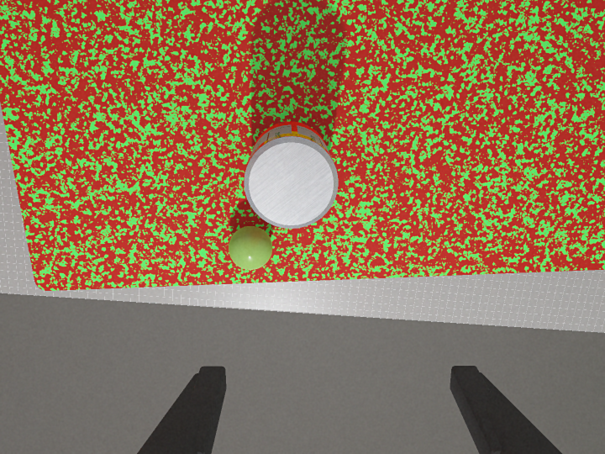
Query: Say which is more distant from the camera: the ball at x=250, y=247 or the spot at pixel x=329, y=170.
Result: ball at x=250, y=247
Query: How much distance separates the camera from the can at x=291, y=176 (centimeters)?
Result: 42.0
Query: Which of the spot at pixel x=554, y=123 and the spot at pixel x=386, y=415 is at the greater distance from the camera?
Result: spot at pixel x=386, y=415
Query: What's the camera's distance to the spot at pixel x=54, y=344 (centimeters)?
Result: 160.3
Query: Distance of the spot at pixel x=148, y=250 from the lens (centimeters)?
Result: 55.1
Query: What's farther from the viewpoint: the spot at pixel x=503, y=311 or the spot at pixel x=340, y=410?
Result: spot at pixel x=340, y=410
